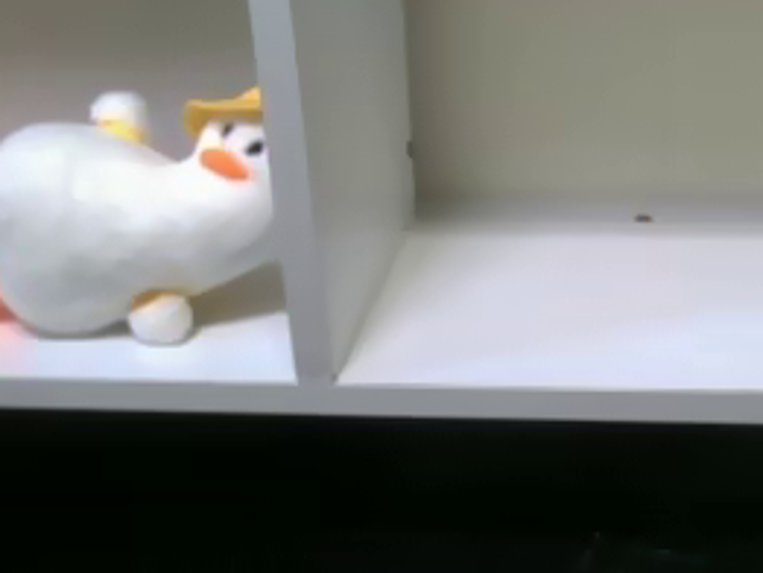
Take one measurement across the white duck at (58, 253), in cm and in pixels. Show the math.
Actual size ≈ 7.7 cm
Edge pixels: (53, 124), (62, 334)
Size in pixels = √((62 - 53)² + (334 - 124)²) = 210 px
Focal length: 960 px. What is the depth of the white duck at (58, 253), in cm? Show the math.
Distance from the camera = focal length × actual size / size in pixels = 960 × 7.7 / 210 = 35.2 cm
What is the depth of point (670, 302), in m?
0.368
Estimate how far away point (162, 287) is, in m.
0.347
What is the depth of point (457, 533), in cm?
38.9
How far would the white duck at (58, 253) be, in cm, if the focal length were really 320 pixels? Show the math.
Distance from the camera = focal length × actual size / size in pixels = 320 × 7.7 / 210 = 11.7 cm
